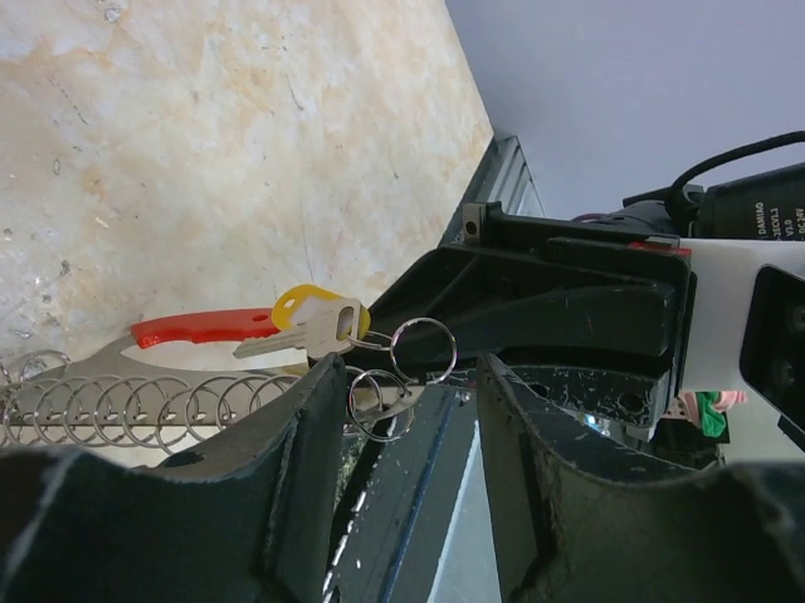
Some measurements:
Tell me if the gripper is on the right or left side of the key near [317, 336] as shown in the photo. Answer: right
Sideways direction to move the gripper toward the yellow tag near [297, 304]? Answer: left
